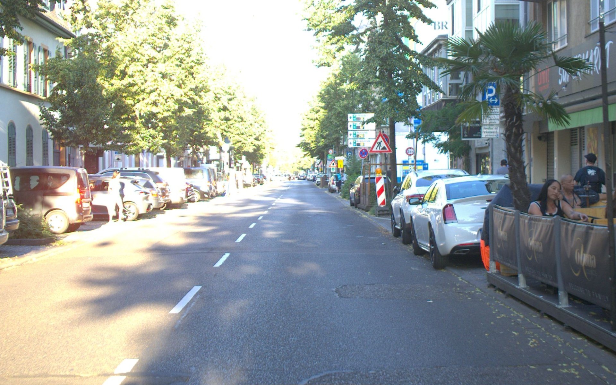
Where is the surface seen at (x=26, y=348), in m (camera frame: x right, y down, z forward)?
(-2.50, 1.42, 9.82)

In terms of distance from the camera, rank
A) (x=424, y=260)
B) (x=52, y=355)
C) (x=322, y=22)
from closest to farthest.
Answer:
(x=52, y=355) < (x=424, y=260) < (x=322, y=22)

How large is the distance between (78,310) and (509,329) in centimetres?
492

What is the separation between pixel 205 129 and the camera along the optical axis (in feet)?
255

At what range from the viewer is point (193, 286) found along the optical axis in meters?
15.1

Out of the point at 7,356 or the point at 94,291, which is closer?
the point at 7,356

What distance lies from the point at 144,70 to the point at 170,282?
116 feet

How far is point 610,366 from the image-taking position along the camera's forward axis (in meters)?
8.82

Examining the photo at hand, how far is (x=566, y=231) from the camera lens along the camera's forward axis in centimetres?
1082

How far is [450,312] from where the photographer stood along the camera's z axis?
12.4m

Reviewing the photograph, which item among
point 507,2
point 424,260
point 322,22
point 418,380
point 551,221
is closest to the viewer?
point 418,380

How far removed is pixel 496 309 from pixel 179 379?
5.44m

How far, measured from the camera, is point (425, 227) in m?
20.7

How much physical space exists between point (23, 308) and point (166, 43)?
3883 cm

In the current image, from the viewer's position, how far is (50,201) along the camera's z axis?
29146 millimetres

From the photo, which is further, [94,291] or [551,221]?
[94,291]

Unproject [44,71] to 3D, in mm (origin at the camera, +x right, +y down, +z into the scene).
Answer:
(-11503, -5133, 48318)

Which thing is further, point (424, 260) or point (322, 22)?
point (322, 22)

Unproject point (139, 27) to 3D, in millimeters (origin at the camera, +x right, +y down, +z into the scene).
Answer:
(-7883, -7542, 51935)

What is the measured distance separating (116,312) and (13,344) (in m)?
2.46

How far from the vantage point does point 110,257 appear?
2074 cm

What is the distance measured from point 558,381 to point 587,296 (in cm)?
210

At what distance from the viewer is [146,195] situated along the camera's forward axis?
3649cm
